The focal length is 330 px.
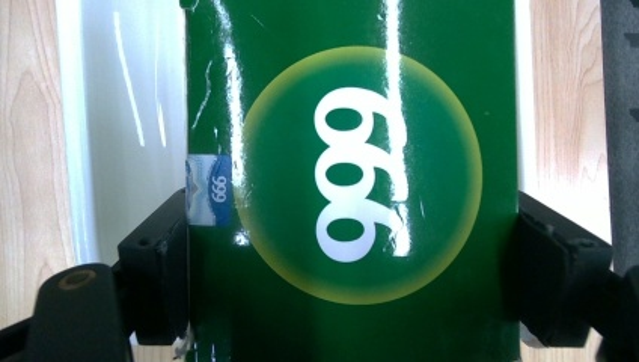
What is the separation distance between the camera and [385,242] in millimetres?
75

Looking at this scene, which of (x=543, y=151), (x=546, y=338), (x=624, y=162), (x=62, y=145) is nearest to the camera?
(x=546, y=338)

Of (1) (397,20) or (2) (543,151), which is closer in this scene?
(1) (397,20)

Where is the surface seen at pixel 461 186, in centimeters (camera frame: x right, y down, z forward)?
(3.3, 0.1, 7.6)

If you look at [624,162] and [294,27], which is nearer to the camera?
[294,27]

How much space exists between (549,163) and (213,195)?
32.0 cm

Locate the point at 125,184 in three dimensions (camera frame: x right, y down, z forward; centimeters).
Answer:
(-13.4, 0.3, 22.6)

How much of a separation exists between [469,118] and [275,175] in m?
0.047

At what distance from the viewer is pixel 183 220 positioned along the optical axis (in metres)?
0.074

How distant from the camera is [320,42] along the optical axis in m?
0.074

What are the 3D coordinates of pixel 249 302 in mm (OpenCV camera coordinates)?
(-16, 28, 76)

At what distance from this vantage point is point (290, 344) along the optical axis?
7.6 centimetres

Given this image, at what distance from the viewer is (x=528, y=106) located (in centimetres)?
28.9

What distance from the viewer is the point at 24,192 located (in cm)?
21.5

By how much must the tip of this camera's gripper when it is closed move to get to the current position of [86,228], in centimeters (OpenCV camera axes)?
(-16.7, 2.6, 10.9)

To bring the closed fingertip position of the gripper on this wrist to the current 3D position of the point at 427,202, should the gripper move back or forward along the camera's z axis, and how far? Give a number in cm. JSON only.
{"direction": "back", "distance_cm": 3.7}

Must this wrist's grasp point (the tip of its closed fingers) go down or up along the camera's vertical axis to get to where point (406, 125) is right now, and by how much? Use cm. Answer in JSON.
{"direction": "up", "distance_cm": 1.9}

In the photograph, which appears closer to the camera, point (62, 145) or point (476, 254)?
point (476, 254)

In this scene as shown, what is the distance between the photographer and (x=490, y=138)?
0.248 feet

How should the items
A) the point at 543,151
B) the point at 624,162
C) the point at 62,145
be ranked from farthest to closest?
the point at 624,162
the point at 543,151
the point at 62,145

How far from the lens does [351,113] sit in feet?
0.244

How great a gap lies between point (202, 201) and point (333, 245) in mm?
32

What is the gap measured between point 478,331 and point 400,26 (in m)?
0.073

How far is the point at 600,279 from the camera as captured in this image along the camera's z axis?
65 millimetres

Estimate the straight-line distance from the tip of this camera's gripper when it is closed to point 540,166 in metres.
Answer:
0.262

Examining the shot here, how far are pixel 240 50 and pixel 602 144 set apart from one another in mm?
366

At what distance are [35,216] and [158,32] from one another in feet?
0.490
